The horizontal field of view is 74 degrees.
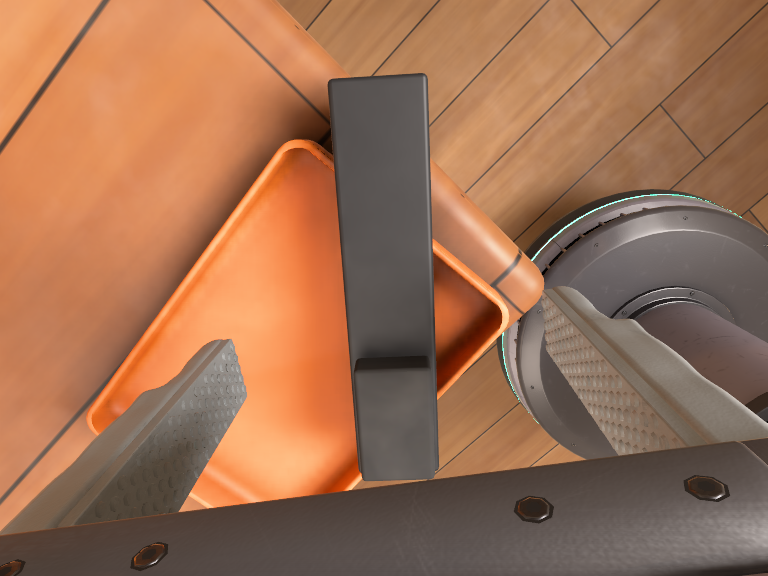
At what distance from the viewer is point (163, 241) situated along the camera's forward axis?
0.235 meters

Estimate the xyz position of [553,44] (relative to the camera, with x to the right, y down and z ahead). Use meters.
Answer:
(0.285, -0.410, 0.861)

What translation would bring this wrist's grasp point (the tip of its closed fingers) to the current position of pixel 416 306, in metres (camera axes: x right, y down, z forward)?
(0.011, -0.013, 0.014)

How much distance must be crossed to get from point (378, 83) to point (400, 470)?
147 millimetres

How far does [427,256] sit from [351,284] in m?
0.031

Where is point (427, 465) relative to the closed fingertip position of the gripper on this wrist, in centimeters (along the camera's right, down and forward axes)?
(1.6, 5.1, 2.0)

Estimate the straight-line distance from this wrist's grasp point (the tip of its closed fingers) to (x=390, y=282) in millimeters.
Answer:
25

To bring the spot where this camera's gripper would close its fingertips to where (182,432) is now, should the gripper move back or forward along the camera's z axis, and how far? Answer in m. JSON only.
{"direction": "back", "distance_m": 0.045}

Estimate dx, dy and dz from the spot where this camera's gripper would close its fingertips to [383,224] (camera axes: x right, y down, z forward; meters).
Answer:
(-0.002, -0.044, 0.005)

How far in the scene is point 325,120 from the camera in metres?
0.218

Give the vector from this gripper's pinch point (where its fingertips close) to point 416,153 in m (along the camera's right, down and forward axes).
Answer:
(0.010, -0.069, -0.002)

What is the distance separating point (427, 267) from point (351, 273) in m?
0.029

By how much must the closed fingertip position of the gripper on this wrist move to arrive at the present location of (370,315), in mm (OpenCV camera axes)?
(-7, -10, 15)

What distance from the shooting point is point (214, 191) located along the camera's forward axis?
0.228m

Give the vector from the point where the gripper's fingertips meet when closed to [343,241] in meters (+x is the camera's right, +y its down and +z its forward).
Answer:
(-0.017, -0.038, 0.007)

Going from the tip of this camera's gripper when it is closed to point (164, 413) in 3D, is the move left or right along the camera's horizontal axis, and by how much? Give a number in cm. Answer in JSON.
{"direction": "left", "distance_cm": 6.0}

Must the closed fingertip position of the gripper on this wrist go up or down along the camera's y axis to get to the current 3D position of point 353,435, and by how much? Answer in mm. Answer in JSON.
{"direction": "down", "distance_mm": 54}

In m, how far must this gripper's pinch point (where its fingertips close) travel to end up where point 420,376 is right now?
0.020

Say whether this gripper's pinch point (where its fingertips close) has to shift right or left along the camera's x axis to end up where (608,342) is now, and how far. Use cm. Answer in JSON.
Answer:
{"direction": "right", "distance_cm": 5.4}

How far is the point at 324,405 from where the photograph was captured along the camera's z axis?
253 mm
